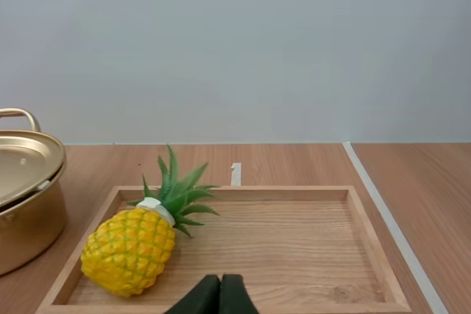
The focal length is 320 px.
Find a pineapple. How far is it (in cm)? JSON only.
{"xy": [127, 252], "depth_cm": 21.8}
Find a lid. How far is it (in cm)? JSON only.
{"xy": [26, 156], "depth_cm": 30.2}
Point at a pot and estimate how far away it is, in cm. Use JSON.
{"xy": [30, 216], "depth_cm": 26.2}
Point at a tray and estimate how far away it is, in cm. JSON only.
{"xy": [303, 245], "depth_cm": 29.8}
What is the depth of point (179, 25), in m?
0.39
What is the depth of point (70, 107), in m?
0.44
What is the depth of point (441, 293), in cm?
26.5
